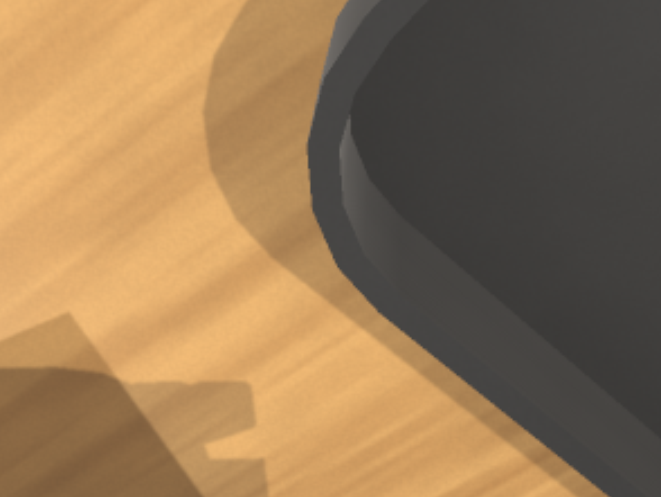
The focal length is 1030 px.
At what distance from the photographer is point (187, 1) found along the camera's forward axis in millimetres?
159

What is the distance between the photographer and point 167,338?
0.19 m

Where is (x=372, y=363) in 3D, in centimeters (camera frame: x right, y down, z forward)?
(0.8, 2.1, 18.6)

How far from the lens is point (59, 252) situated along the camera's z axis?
0.18m

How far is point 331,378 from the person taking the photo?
188 millimetres

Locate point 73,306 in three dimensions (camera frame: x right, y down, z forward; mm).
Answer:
(-45, 10, 185)

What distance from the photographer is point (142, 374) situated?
19.0 centimetres

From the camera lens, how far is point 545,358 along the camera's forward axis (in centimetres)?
17.1

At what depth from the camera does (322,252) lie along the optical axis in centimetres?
17.7

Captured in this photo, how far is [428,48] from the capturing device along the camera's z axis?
15.7cm

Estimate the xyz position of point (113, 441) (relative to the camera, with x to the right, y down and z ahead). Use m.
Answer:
(-0.041, 0.037, 0.197)

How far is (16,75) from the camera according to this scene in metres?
0.17
